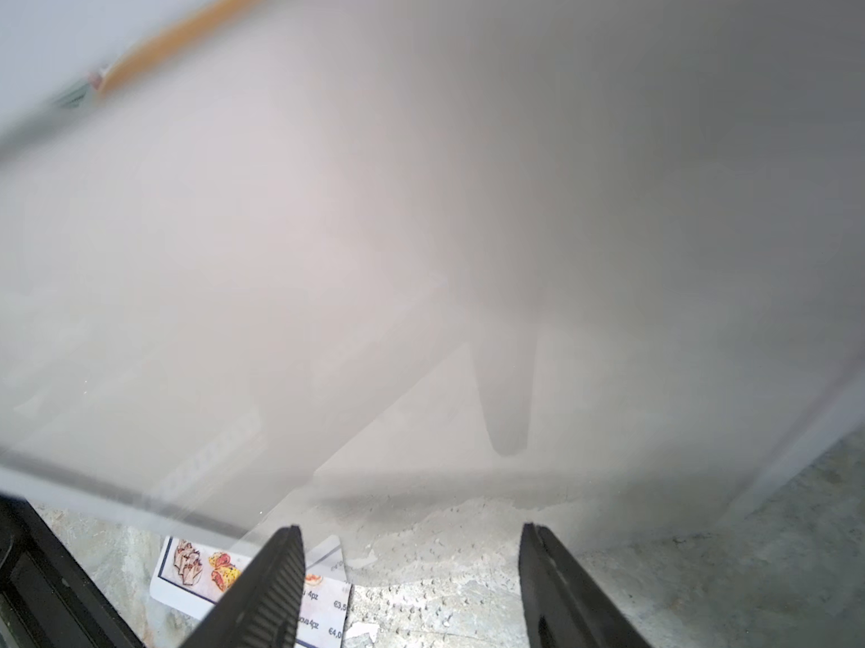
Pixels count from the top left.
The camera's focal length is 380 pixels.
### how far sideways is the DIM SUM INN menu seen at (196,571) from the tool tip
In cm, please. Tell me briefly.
About 12.7 cm left.

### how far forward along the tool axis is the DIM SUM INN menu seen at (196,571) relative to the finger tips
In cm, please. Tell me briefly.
8.4 cm.

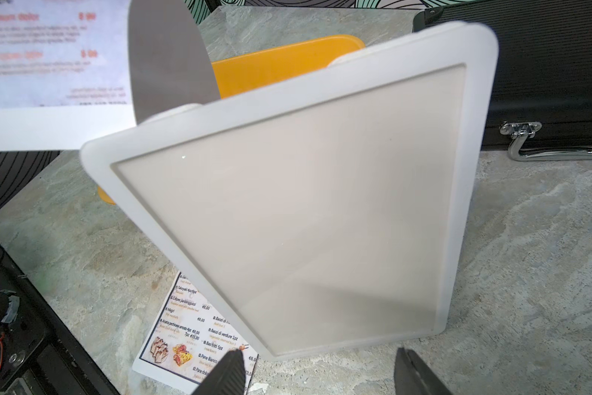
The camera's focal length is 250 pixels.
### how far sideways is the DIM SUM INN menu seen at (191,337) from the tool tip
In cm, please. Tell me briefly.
About 13.3 cm left.

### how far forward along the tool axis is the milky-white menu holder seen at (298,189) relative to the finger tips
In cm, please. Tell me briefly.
4.9 cm.

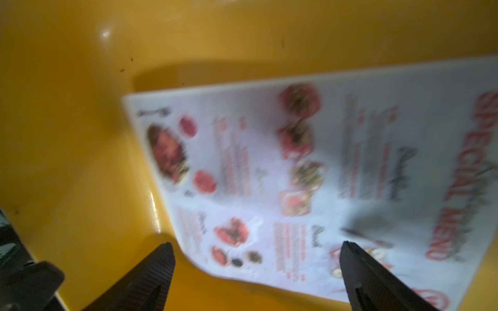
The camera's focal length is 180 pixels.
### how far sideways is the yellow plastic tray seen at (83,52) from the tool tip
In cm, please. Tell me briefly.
About 10.9 cm left.

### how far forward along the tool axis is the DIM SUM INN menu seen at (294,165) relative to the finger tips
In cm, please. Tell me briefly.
2.6 cm.

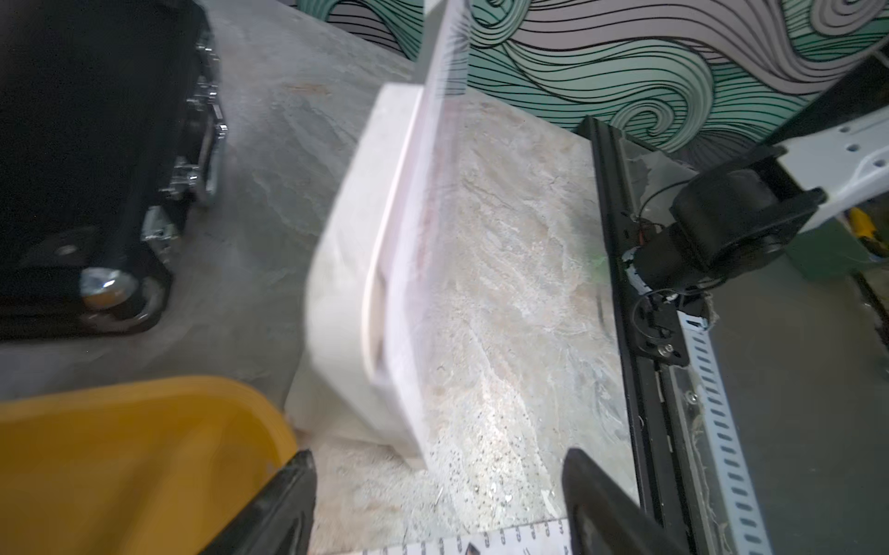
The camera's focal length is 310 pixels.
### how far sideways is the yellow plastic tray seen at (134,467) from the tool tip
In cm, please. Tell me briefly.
About 17.4 cm left.

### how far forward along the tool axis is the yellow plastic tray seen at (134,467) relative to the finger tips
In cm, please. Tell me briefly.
5.2 cm.

